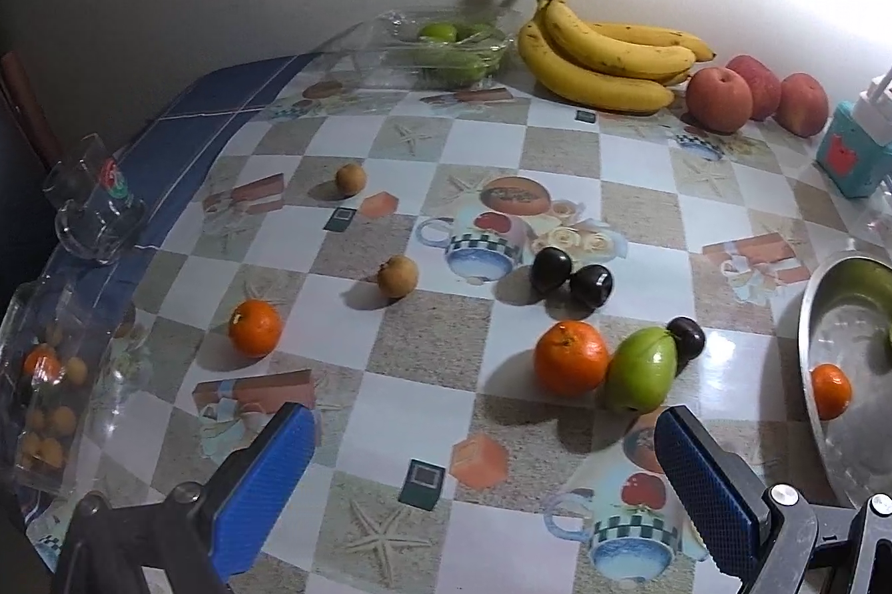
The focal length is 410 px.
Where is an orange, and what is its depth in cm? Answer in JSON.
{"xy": [572, 356], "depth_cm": 19.9}
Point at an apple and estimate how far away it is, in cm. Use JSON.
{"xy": [716, 94], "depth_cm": 32.5}
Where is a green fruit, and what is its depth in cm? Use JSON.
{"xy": [642, 368], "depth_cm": 19.2}
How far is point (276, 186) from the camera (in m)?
0.329
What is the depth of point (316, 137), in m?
0.361
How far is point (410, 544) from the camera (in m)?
0.176
